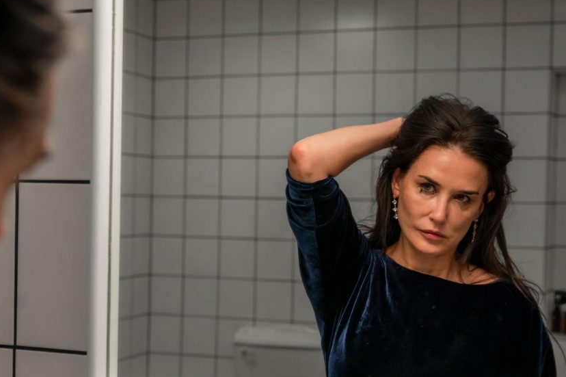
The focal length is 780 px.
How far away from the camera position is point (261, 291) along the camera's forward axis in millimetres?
982

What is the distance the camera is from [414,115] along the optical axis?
0.92 metres

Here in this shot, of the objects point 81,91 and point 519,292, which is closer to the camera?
point 519,292

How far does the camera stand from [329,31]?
3.13 feet

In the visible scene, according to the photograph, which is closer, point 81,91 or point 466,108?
point 466,108

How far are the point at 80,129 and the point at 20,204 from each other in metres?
0.15

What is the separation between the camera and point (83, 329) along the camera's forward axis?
1072 mm

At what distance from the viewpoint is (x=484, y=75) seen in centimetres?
90

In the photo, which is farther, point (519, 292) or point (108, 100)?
point (108, 100)

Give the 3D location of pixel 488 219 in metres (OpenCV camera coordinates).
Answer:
(0.24, 0.04, 0.89)

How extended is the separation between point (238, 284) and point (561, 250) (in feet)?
1.29

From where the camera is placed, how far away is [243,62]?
39.1 inches

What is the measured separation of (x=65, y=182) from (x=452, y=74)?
21.6 inches

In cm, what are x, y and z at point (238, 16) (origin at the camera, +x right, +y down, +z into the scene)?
(-6, -22, 100)

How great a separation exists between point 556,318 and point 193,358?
45 cm

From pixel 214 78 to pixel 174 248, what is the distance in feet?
0.75

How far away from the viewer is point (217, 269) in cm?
100

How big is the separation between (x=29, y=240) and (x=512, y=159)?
67cm

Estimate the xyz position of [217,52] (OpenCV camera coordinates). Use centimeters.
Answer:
(-8, -18, 101)

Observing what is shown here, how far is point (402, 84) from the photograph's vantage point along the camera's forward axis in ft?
3.03

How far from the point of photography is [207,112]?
1005mm
